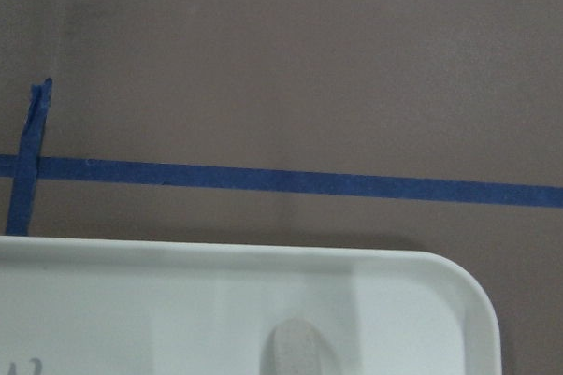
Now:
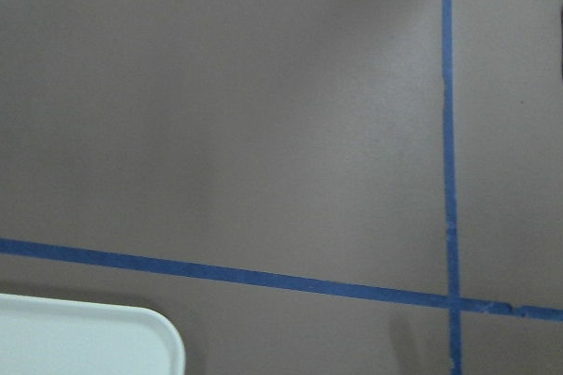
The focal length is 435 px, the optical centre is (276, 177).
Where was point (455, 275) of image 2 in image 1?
out of view
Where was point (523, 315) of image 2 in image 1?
out of view
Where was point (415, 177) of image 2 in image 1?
out of view
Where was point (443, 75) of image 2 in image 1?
out of view
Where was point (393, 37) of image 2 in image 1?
out of view
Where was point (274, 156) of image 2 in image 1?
out of view
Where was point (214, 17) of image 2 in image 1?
out of view
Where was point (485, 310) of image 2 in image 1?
out of view
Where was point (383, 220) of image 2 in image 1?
out of view
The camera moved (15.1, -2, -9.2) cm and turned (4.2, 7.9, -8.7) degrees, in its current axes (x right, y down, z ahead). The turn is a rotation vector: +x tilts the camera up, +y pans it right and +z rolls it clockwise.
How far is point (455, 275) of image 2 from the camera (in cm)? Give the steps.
Match in image 1: out of view, so can't triangulate
Estimated depth ≈ 34.5 cm
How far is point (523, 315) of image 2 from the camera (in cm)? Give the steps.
Match in image 1: out of view, so can't triangulate
Estimated depth ≈ 34.8 cm
